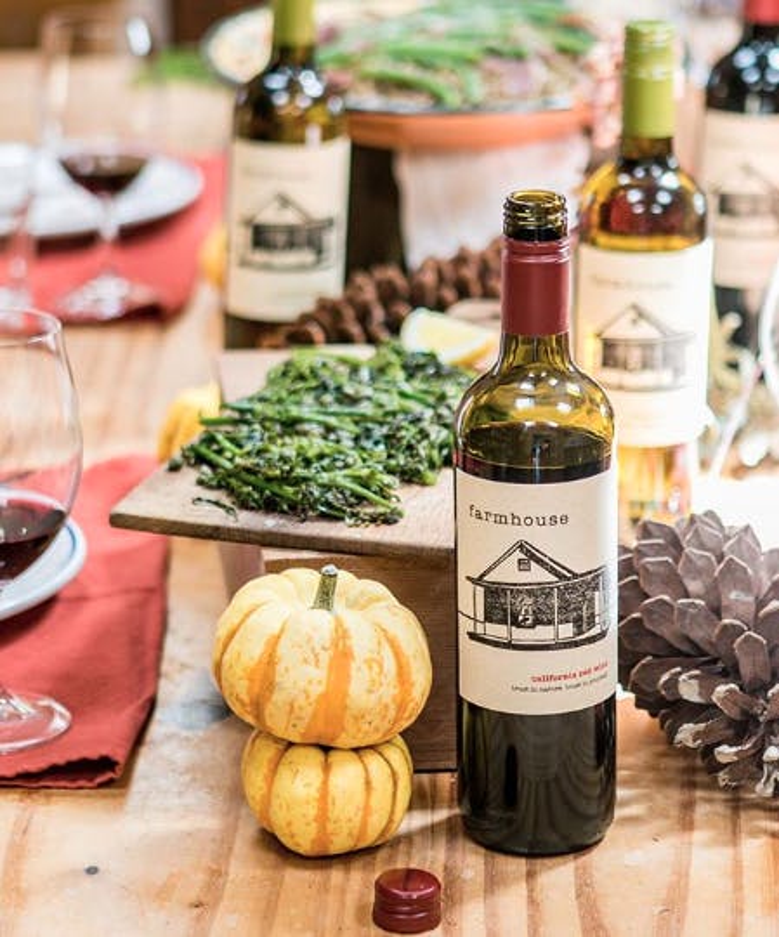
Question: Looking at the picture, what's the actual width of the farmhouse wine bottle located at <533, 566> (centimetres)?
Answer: 6.6 cm

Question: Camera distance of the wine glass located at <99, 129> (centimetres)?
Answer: 213.3 cm

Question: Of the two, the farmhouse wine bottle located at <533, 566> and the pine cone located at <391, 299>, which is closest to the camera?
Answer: the farmhouse wine bottle

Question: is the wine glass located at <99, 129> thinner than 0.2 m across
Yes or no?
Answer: yes

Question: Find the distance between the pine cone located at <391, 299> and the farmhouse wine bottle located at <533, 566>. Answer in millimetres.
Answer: 532 mm

